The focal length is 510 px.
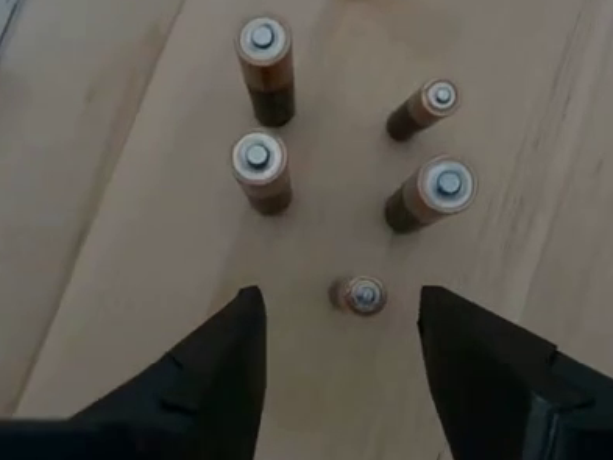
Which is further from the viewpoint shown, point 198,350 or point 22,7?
point 22,7

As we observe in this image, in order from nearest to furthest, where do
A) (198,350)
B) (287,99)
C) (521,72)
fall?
(198,350), (287,99), (521,72)

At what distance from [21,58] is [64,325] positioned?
0.305 feet

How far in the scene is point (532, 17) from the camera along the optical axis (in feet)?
0.559

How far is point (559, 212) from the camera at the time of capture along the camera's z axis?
6.43 inches

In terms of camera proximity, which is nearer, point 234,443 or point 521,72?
point 234,443

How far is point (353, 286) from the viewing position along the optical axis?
157 millimetres

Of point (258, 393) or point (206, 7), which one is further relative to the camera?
point (206, 7)

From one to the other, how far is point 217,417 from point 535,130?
144 millimetres

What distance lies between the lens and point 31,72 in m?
0.169

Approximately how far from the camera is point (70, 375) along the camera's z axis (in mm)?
158

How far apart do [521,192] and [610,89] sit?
46 mm

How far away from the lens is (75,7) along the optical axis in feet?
0.562

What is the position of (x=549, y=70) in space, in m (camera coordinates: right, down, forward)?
(0.080, -0.053, 0.168)

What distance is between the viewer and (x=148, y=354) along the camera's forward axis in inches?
6.25

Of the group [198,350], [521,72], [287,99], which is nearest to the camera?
[198,350]

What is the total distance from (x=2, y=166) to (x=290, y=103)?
0.327 ft

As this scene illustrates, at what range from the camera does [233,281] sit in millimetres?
161

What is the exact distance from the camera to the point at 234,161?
11.6cm

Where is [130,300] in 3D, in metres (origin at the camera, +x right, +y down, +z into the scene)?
(-0.057, 0.023, 0.161)

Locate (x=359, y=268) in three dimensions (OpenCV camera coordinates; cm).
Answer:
(1.7, 1.2, 16.1)

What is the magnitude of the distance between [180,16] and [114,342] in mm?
111

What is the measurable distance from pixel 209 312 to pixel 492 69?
122 mm
